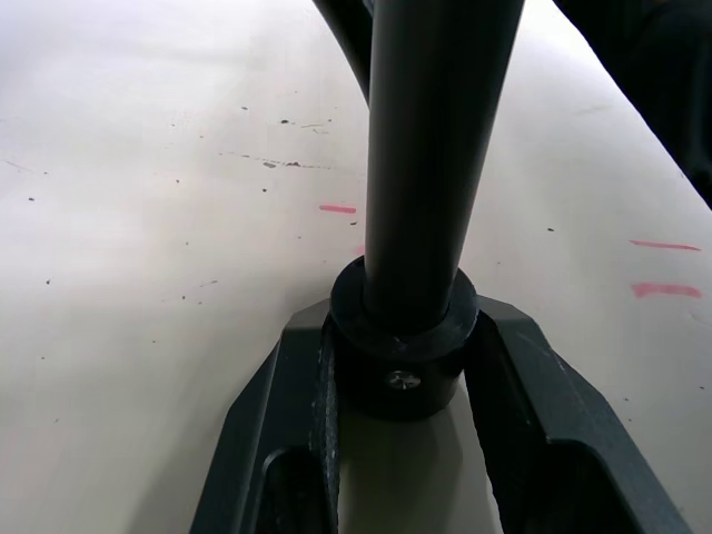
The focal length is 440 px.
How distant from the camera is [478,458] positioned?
0.089 meters

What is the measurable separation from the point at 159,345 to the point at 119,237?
0.137ft

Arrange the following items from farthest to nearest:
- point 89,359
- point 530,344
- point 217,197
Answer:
point 217,197
point 89,359
point 530,344

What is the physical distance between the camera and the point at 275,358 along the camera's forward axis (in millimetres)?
72

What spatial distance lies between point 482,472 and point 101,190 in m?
0.137

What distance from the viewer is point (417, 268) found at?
6.7 centimetres

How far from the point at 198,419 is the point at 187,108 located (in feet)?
0.444

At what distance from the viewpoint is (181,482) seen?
0.084m

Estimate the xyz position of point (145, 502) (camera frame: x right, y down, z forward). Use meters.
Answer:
(-0.040, 0.045, 0.081)

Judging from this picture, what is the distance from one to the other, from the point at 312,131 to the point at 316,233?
5.9 cm

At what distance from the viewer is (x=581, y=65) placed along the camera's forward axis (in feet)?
0.771

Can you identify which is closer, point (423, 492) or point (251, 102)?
point (423, 492)

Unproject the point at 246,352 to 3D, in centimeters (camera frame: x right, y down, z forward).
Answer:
(-2.7, 2.1, 10.4)

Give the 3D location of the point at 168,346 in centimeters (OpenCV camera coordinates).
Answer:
(-4.5, 1.9, 10.4)

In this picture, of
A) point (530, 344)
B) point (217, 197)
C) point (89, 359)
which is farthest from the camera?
point (217, 197)

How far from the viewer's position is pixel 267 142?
0.167 m

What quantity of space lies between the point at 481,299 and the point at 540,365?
0.022 meters

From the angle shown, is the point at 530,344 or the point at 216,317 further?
the point at 216,317

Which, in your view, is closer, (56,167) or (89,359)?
(89,359)

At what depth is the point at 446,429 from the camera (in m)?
0.091

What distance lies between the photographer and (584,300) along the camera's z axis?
4.93 inches

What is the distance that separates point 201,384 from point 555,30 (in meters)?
0.285

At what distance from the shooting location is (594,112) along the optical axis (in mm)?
202
